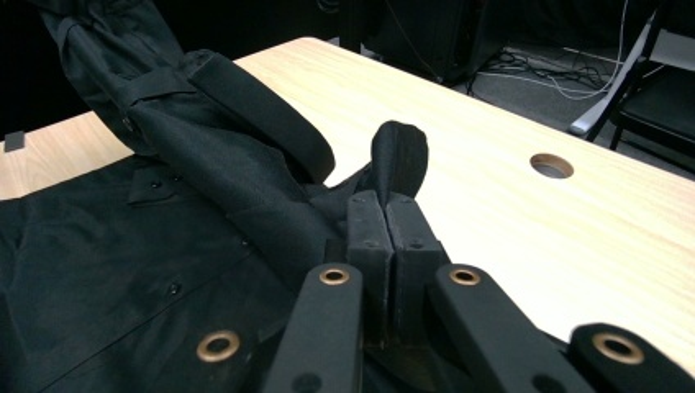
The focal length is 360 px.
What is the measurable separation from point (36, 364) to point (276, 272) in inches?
7.14

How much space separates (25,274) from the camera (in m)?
0.316

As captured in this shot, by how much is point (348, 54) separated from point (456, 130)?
29.9 cm

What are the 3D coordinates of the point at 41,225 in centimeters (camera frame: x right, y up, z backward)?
(-31.1, -3.0, -36.0)

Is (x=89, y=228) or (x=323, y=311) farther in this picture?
(x=89, y=228)

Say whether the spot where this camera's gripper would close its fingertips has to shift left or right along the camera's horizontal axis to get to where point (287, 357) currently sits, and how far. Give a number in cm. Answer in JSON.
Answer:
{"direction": "left", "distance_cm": 1.7}

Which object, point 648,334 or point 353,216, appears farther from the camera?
point 648,334

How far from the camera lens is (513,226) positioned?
0.359 metres

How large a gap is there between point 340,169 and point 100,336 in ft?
0.899

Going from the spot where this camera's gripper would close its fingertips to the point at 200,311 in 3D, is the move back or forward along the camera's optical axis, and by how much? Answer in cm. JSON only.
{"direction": "forward", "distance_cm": 17.7}

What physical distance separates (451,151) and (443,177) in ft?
0.182

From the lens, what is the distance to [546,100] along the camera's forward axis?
178.1cm

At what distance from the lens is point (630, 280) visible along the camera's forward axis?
312mm

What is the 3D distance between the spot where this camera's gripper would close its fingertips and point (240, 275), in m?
0.233

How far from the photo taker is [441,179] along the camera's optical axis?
0.411m

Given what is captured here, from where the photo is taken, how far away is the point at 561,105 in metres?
1.744

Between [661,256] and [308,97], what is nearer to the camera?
[661,256]

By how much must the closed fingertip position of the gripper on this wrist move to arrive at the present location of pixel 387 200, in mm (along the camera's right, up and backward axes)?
(5, 5, -11)

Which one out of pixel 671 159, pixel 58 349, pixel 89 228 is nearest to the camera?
pixel 58 349

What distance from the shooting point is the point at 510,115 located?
0.516 meters

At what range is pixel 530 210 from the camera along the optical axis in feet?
1.232

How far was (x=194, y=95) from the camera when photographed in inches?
12.49

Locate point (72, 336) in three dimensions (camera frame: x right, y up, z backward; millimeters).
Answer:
(-212, -109, -273)

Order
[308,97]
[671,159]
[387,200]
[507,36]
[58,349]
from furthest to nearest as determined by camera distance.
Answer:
[507,36], [671,159], [308,97], [58,349], [387,200]

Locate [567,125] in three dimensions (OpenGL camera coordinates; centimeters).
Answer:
(100.8, 32.3, -161.3)

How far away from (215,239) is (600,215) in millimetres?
394

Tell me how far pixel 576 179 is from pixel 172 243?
0.445 metres
